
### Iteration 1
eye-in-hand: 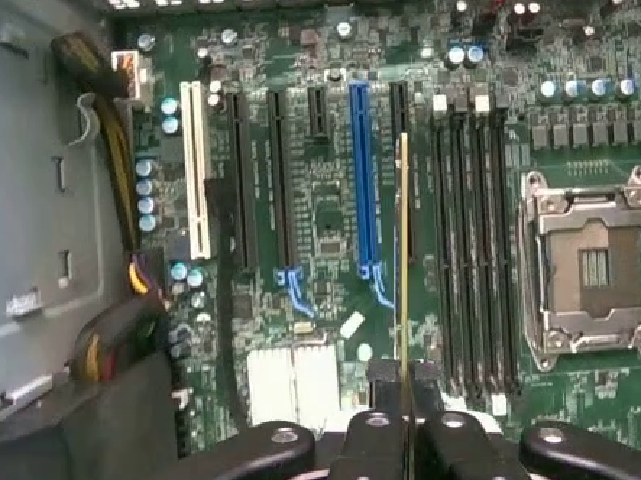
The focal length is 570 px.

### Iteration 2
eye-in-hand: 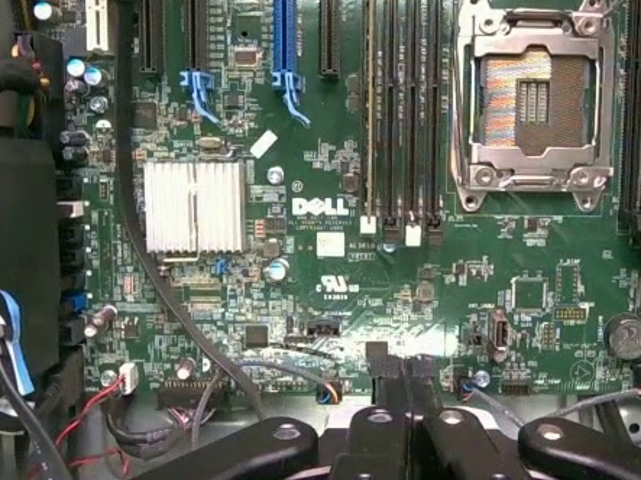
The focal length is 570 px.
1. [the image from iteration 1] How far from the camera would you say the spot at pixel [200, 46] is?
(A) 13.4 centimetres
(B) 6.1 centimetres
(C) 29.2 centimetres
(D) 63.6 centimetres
(C)
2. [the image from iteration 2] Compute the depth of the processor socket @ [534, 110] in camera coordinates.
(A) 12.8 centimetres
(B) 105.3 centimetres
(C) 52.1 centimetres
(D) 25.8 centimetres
(D)
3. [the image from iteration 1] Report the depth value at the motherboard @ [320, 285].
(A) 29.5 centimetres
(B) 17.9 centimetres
(A)
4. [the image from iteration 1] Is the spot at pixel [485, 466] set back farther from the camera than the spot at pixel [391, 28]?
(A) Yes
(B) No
(B)
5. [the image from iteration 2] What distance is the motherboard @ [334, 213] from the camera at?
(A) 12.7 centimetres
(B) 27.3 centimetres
(B)
